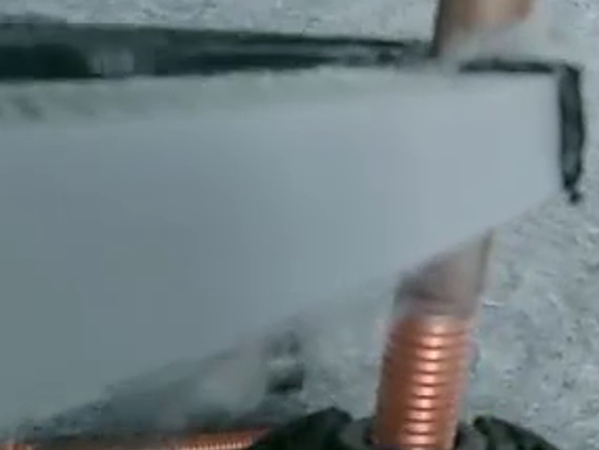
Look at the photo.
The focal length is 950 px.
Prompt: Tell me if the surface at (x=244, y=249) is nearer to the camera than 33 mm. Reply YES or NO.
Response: NO

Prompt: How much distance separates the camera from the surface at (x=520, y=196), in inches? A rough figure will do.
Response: around 4 in

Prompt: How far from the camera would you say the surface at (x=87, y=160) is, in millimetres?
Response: around 70 mm

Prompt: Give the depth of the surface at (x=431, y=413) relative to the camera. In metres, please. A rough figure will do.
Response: around 0.11 m

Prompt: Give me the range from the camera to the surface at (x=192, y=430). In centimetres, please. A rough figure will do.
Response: around 27 cm

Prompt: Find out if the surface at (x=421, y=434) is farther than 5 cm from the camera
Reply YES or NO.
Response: YES

